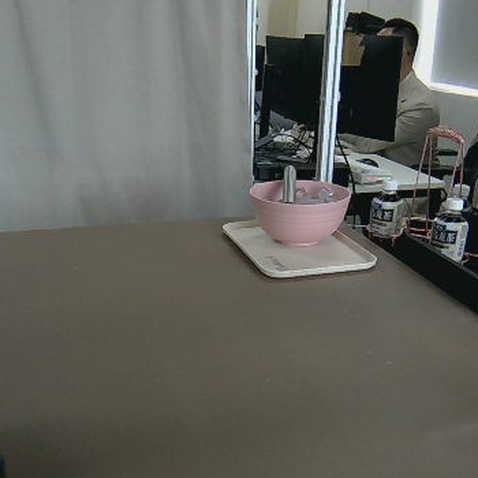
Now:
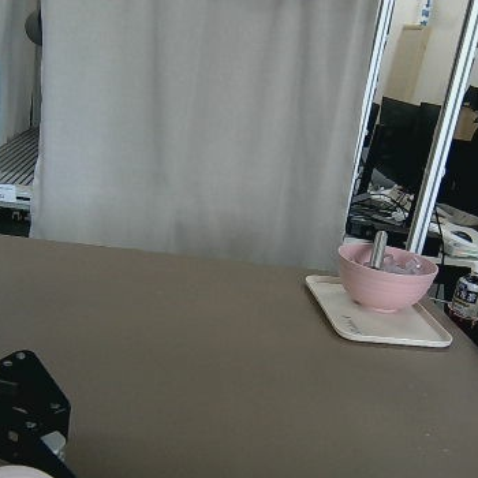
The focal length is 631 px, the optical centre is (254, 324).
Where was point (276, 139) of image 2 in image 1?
[166, 94]
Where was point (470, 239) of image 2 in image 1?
[376, 164]
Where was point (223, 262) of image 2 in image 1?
[136, 226]
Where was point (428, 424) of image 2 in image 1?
[368, 342]
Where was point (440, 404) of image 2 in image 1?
[376, 322]
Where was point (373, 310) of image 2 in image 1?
[295, 246]
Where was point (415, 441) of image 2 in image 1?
[359, 361]
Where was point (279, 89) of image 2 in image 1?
[158, 40]
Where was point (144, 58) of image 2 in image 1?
[9, 28]
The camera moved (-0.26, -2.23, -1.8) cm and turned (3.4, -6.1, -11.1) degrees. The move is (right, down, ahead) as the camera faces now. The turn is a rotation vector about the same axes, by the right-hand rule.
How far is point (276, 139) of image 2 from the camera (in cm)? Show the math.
In image 1: (166, 94)
Lens distortion: small
Corrected for the turn = (166, 94) rotated by (-3.4, 6.1, 11.1) degrees = (275, 131)
Shift in y = 131 - 139 = -8 px, too small to triangulate
Depth by eye: about 190.8 cm
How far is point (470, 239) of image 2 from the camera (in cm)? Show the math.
In image 1: (376, 164)
Lens distortion: small
Corrected for the turn = (376, 164) rotated by (-3.4, 6.1, 11.1) degrees = (471, 232)
Shift in y = 232 - 239 = -7 px, too small to triangulate
Depth by eye: about 230.0 cm
